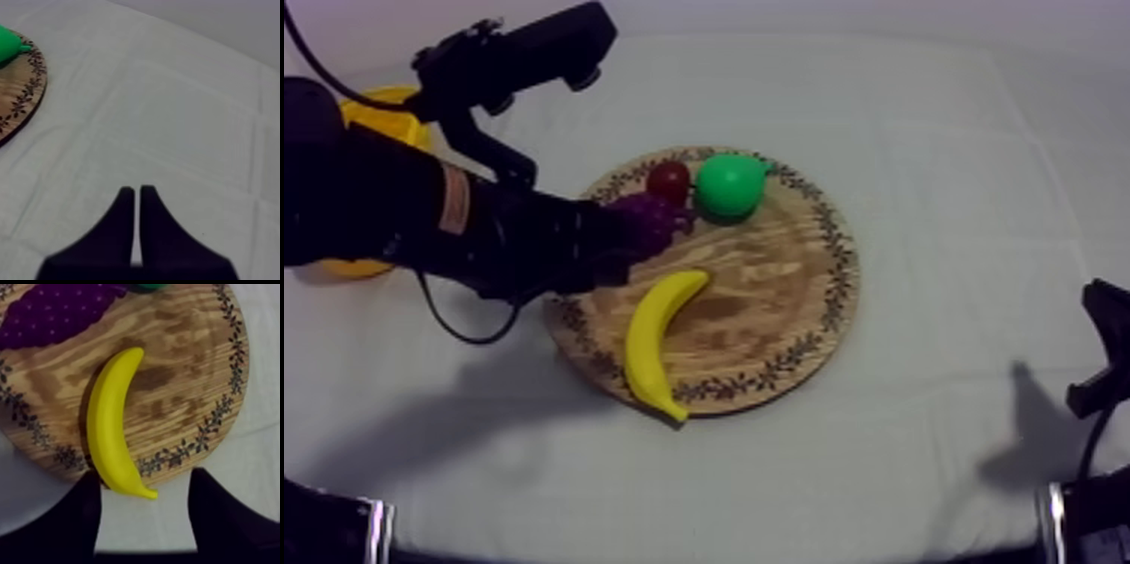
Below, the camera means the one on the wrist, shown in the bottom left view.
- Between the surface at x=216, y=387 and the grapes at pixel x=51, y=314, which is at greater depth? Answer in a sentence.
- That's the surface at x=216, y=387.
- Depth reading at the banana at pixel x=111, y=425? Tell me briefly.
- 26.4 cm.
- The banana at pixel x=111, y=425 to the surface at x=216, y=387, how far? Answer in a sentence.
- It's about 15.3 cm.
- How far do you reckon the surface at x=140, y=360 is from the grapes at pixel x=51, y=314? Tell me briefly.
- Approximately 10.3 cm.
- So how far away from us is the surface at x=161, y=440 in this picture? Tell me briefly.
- About 32.0 cm from the camera.
